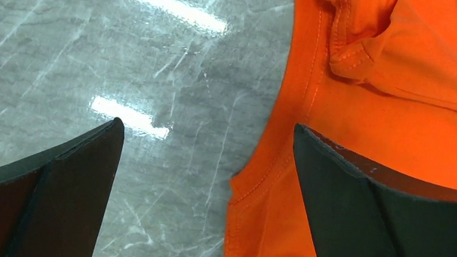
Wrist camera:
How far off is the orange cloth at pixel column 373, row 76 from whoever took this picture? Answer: 21.8 cm.
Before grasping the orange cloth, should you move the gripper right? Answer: Yep.
